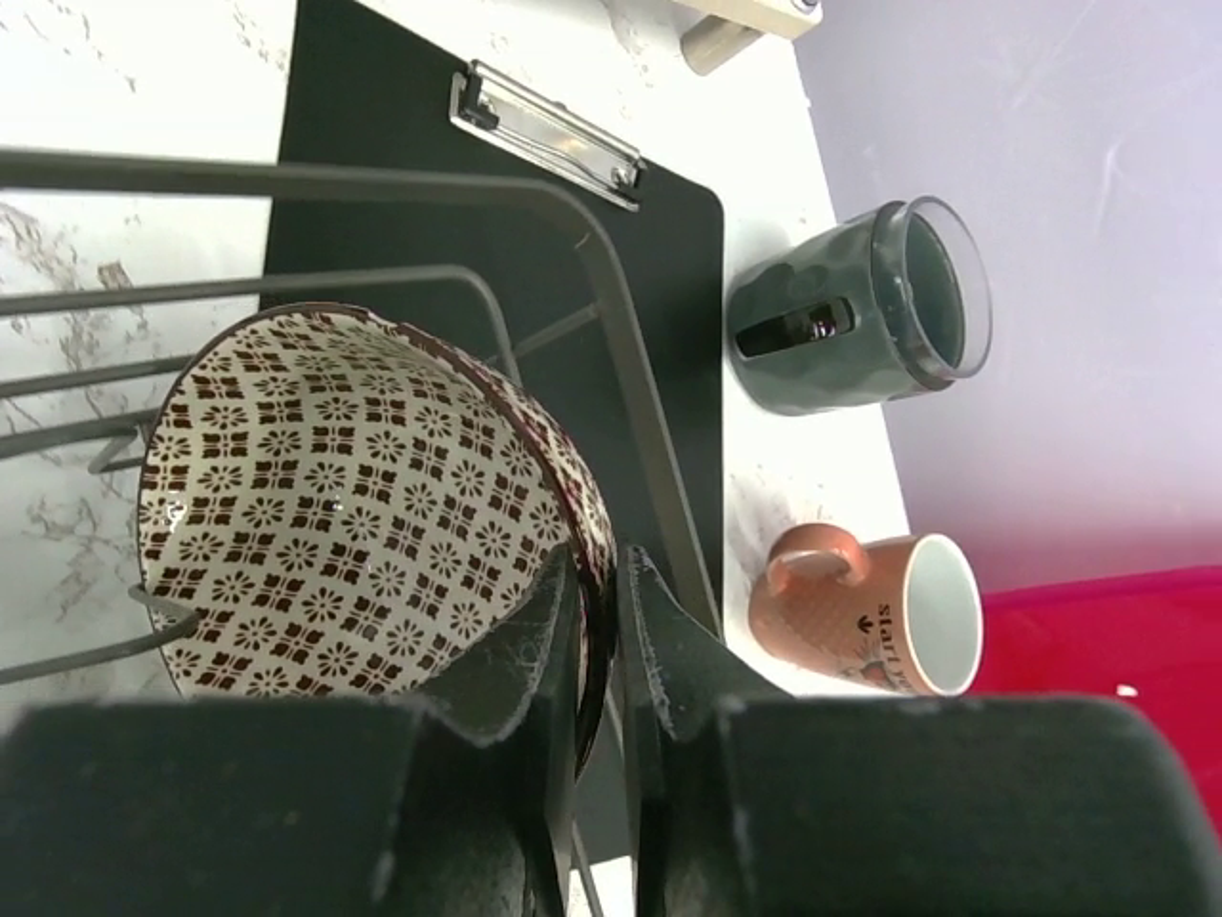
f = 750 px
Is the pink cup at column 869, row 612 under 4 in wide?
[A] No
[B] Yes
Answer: B
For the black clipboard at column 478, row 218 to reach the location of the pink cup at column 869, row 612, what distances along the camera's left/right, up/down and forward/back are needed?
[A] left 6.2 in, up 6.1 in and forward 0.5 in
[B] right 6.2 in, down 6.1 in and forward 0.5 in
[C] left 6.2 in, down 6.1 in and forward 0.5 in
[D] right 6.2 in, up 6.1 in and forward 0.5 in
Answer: B
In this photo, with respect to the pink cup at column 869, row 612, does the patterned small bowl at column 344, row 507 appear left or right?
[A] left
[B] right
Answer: A
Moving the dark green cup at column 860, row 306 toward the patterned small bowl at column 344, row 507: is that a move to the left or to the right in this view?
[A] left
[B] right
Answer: A
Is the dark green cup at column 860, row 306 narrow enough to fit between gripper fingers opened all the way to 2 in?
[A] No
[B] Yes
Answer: A
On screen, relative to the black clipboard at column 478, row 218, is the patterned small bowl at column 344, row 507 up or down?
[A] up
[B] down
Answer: B
